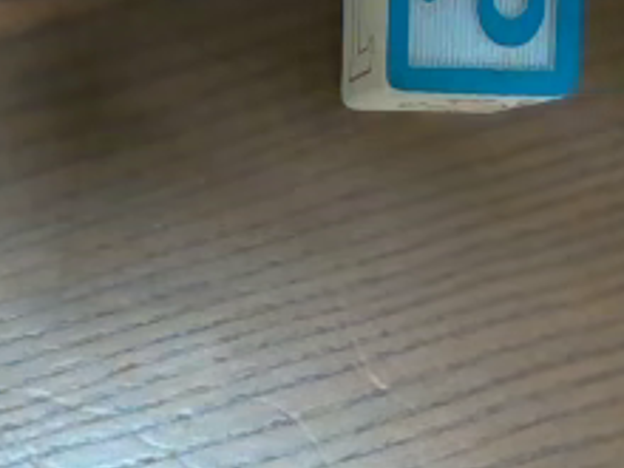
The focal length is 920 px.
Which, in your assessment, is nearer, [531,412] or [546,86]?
[546,86]

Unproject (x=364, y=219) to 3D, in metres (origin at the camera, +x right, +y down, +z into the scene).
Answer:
(0.009, -0.002, 0.173)

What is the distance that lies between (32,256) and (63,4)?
4.5 centimetres

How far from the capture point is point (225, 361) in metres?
0.169

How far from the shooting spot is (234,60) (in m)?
0.167

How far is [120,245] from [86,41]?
0.121 ft

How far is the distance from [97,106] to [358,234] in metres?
0.053

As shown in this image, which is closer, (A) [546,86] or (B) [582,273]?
(A) [546,86]

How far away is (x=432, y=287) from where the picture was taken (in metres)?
0.176

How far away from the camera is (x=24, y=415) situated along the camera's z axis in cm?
16.2

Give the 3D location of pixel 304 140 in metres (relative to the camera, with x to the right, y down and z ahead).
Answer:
(-0.002, -0.017, 0.170)

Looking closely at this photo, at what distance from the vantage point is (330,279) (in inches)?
6.78

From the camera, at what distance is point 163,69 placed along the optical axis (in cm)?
16.5

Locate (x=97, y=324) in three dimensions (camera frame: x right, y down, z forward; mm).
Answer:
(-39, 17, 164)

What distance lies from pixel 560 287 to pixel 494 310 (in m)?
0.013

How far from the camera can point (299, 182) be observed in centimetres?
17.0

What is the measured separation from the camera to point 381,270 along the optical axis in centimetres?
17.4

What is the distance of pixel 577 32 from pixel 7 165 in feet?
0.317

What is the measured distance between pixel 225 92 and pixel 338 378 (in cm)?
5.7

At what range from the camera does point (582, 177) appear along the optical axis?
0.180 m

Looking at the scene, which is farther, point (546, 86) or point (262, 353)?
point (262, 353)
